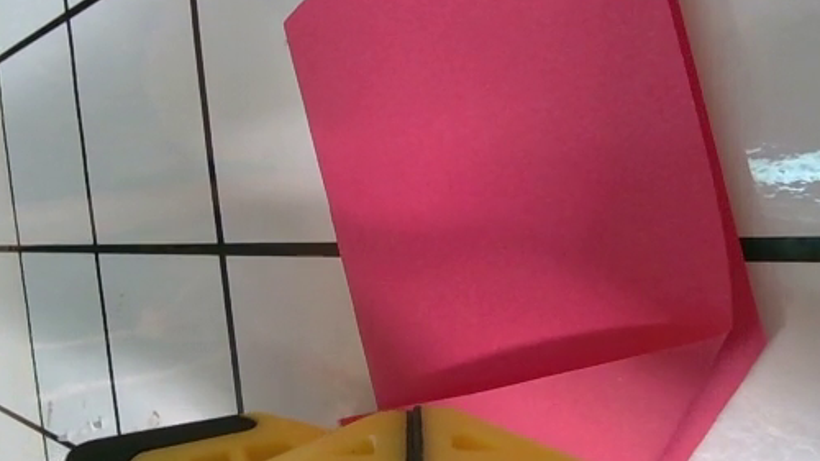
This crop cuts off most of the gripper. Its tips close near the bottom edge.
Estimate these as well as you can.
the doubled paper @ column 533, row 168 forward distance from tips along the approach axis (centimeters): 5
the doubled paper @ column 533, row 168 left or right of hand: right
Gripper-view vertical move to the doubled paper @ column 533, row 168: up
